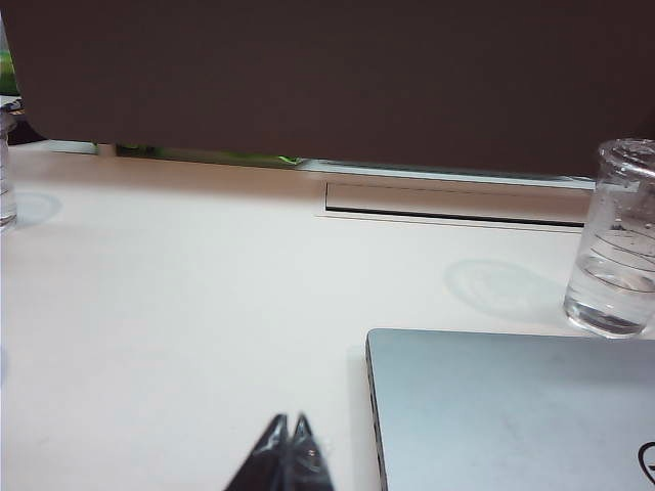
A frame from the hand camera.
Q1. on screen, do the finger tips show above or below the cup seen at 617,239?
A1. below

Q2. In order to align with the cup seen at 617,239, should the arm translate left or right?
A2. right

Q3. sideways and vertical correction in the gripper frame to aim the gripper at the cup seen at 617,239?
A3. right by 21.6 centimetres and down by 8.4 centimetres

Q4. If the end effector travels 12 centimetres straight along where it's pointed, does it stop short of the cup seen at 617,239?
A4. yes

